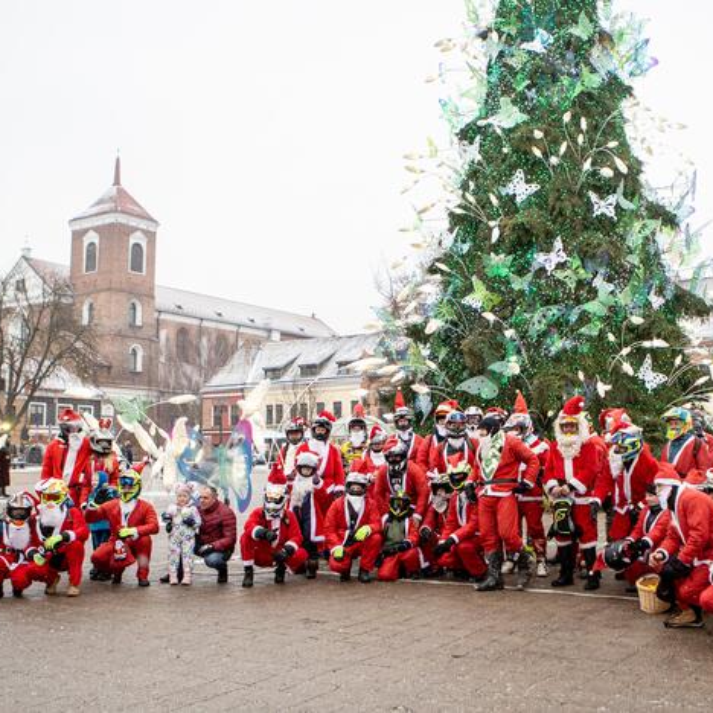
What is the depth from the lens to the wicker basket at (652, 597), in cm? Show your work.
Edges: (652, 574), (652, 614)
Physical size across the line of sight ≈ 34.0 cm
Apparent size = 614 − 574 = 40 px
Focal length ≈ 900 px
Distance = focal length × physical size / apparent size = 900 × 34.0 / 40 = 765.0 cm
